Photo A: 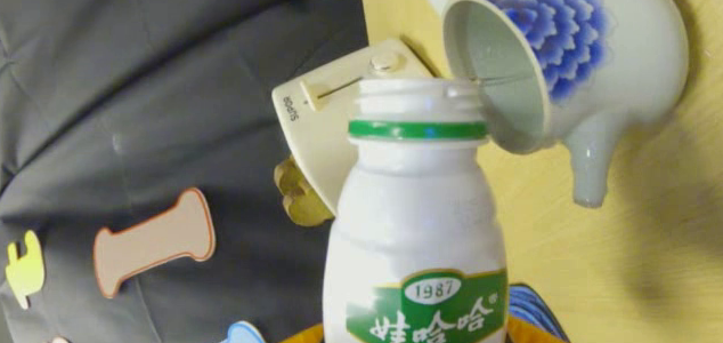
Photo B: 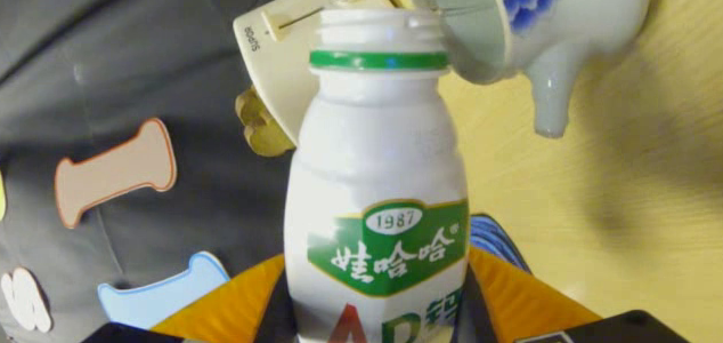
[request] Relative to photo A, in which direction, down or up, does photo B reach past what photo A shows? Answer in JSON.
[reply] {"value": "down"}
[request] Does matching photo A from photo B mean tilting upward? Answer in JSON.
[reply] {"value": "yes"}
